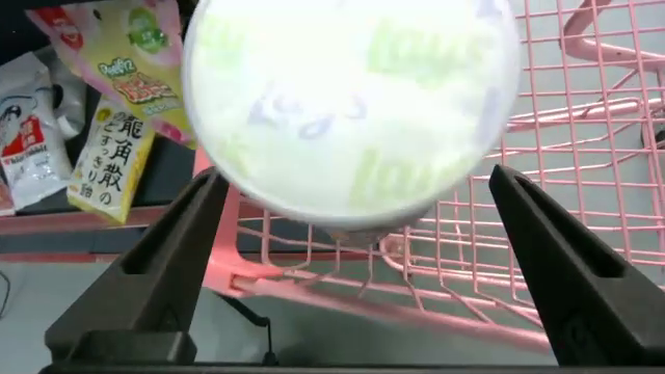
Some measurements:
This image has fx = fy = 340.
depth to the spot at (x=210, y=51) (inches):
2.5
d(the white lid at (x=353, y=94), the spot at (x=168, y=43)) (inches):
9.9
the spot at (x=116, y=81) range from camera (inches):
12.6
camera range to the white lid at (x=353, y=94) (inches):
2.4
